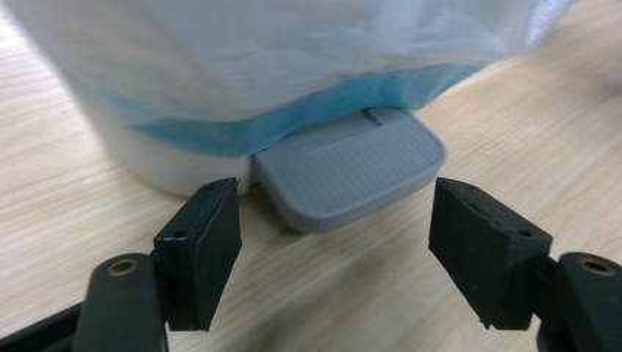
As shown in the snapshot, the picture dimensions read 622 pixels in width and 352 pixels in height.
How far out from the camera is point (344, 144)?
0.470 feet

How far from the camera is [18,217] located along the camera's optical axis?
0.389 ft

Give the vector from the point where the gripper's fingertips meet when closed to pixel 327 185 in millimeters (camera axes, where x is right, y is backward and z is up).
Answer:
(-3, -15, 4)

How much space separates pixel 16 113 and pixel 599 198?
11.59 inches

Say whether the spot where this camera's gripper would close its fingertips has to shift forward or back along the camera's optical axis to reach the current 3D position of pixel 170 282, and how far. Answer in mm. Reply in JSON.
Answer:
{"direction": "back", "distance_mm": 47}

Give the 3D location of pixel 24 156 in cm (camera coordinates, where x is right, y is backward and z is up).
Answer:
(-12.3, -13.5, 0.9)

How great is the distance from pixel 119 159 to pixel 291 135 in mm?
75

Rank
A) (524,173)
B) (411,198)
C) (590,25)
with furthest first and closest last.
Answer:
(590,25), (524,173), (411,198)

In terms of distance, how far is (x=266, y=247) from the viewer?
125 mm

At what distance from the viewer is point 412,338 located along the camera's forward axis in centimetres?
11.2

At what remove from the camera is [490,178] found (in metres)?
0.165

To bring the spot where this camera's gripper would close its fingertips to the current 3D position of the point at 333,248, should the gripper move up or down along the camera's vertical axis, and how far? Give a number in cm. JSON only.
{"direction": "down", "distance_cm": 2.2}

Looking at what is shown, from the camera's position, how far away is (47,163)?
0.135 metres

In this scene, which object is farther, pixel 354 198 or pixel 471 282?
pixel 354 198

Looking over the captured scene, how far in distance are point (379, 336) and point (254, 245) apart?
0.056m

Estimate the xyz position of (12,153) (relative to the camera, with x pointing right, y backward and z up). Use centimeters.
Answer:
(-12.8, -13.5, 1.0)

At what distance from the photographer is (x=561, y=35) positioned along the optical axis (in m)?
0.288

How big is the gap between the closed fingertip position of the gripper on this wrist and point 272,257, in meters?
0.036

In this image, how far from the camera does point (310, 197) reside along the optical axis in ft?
0.407

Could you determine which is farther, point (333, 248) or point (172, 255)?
point (333, 248)

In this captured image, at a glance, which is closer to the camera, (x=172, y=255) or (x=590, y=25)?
(x=172, y=255)

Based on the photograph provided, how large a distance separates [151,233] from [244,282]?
41mm

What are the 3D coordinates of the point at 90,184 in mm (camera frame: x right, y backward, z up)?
(-92, -131, -3)

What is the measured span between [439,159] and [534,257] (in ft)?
0.266

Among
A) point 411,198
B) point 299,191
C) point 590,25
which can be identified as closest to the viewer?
point 299,191

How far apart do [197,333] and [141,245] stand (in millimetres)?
40

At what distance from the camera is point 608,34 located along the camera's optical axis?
307 mm
